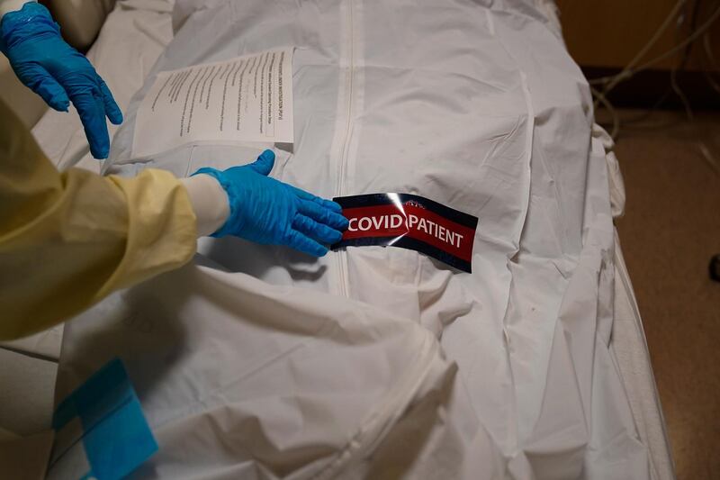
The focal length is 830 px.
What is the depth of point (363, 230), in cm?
118.7
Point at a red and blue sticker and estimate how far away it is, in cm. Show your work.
Location: (409, 227)
Edges: (334, 200), (472, 240)
Span in the image = sqrt((472 - 334)^2 + (240 - 200)^2) = 144 px
Real span: about 20.7 cm
Distance from the camera = focal length * real span / span in the image = 830 * 20.7 / 144 = 119.3 cm
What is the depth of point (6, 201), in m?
0.911
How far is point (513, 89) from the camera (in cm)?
138.6
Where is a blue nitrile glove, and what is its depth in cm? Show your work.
Location: (277, 210)
Edges: (196, 172), (338, 239)
Span in the image = sqrt((338 - 196)^2 + (239 - 172)^2) = 157 px
Real span: about 21.9 cm
Distance from the camera = focal length * real span / span in the image = 830 * 21.9 / 157 = 115.8 cm
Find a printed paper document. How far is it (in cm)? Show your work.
Location: (219, 104)
Edges: (136, 125), (291, 86)
Span in the image = sqrt((291 - 136)^2 + (125 - 86)^2) = 160 px
Real span: about 26.0 cm
Distance from the camera = focal length * real span / span in the image = 830 * 26.0 / 160 = 134.9 cm
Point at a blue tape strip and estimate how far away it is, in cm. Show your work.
Location: (109, 422)
Edges: (94, 374), (126, 475)
Span in the image = sqrt((126 - 94)^2 + (475 - 374)^2) = 106 px
Real span: about 13.3 cm
Distance from the camera = focal length * real span / span in the image = 830 * 13.3 / 106 = 104.1 cm
